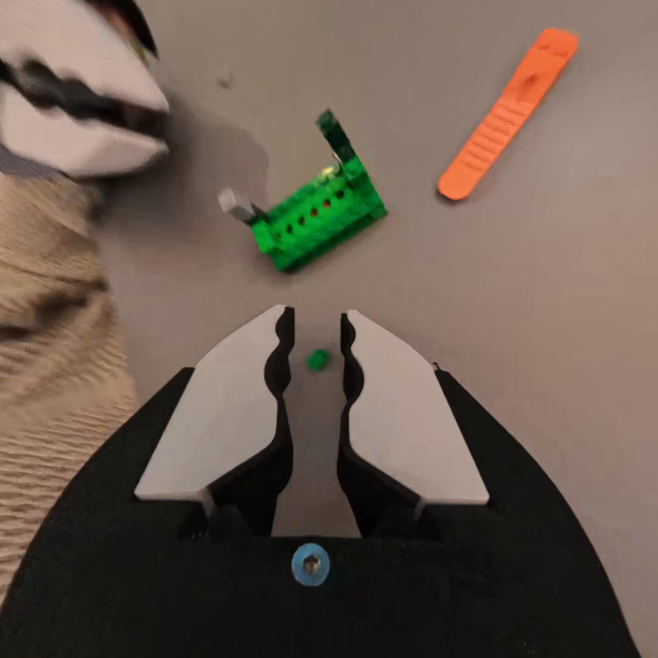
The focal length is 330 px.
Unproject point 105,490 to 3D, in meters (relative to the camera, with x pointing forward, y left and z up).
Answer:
(0.060, 0.043, -0.031)

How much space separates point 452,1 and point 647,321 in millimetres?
173

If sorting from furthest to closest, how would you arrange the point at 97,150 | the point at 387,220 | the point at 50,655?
1. the point at 387,220
2. the point at 97,150
3. the point at 50,655

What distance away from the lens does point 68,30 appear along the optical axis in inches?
4.76

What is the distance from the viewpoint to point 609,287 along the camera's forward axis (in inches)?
5.62

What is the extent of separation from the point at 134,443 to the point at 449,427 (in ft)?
0.232

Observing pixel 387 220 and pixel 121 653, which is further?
pixel 387 220

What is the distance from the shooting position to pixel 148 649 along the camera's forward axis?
39 mm

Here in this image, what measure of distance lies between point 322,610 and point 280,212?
0.565ft

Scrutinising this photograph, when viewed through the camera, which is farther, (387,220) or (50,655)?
(387,220)

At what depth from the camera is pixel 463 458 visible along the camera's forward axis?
70mm

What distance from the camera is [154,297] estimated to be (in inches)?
9.27

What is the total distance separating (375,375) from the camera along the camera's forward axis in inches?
3.63

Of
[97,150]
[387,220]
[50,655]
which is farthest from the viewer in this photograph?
[387,220]

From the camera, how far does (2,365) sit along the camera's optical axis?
0.739 feet

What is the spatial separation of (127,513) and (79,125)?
158mm

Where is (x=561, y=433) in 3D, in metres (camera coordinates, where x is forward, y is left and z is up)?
(0.146, -0.099, -0.045)

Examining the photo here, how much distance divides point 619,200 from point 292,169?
0.157 meters

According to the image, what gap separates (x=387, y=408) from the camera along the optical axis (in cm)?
8.2

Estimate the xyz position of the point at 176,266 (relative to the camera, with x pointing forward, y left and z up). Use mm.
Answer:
(228, 109, 44)

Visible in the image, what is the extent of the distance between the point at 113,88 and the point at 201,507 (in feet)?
0.502

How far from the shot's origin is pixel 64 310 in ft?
0.937

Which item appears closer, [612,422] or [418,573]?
[418,573]
